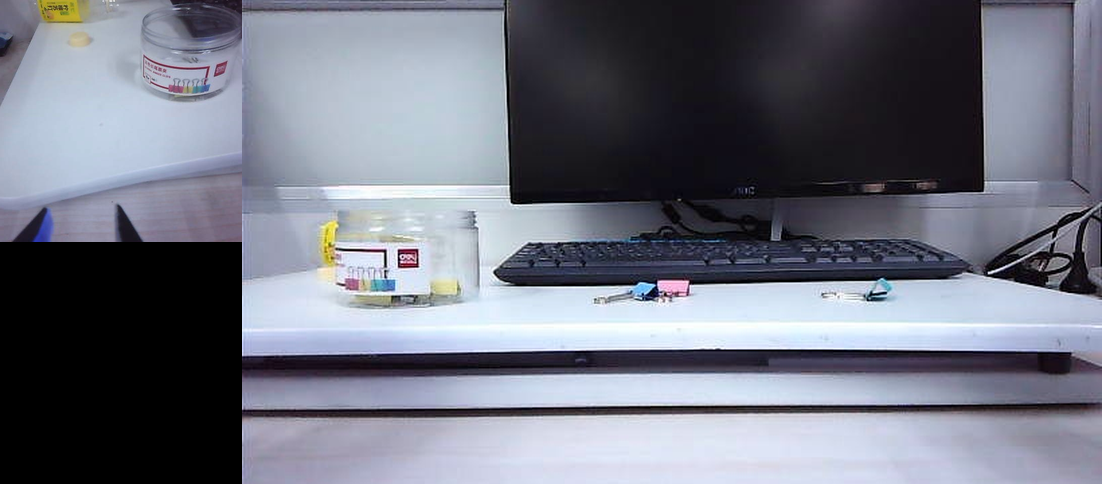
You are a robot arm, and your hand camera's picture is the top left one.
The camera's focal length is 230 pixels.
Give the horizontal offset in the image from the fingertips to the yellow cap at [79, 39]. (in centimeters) Estimate: 4 cm left.
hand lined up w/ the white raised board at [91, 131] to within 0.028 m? no
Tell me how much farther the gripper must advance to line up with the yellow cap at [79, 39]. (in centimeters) Roughly 32 cm ahead of the tips.
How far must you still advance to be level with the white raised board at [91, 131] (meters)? The white raised board at [91, 131]: 0.13 m.
